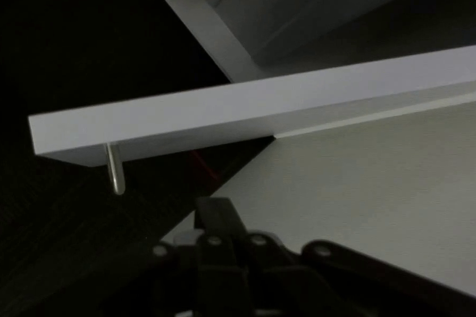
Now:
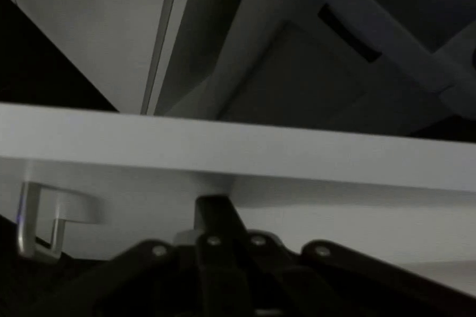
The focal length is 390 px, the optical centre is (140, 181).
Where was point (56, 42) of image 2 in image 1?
out of view
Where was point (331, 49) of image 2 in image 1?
out of view
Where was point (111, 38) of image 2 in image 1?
out of view
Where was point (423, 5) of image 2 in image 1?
out of view
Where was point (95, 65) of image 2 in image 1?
out of view
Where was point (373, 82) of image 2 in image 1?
out of view
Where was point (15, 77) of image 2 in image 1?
out of view
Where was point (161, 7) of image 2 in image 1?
out of view
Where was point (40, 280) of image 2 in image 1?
hidden
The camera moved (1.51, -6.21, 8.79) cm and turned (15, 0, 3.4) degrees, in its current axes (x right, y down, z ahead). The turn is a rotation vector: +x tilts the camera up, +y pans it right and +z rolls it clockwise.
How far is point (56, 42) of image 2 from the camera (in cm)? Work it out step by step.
Same point in image 1: out of view, so can't triangulate
Estimated depth ~ 96.4 cm
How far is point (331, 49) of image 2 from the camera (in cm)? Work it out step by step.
Same point in image 1: out of view, so can't triangulate
Estimated depth ~ 44.2 cm
